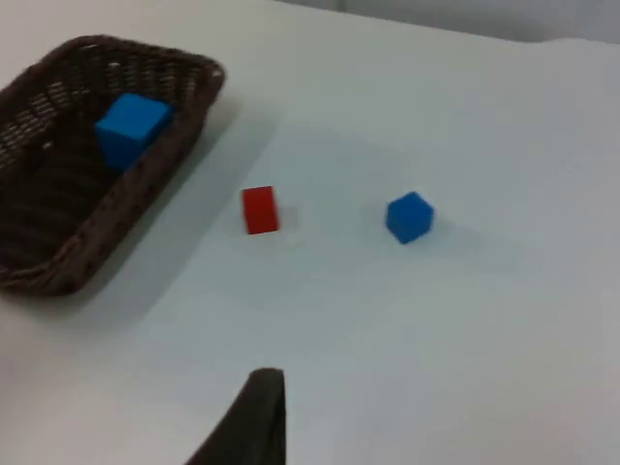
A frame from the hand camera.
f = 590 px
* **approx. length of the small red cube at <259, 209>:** 4.1 cm
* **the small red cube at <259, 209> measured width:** 2.9 cm
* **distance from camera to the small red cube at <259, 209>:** 50.5 cm
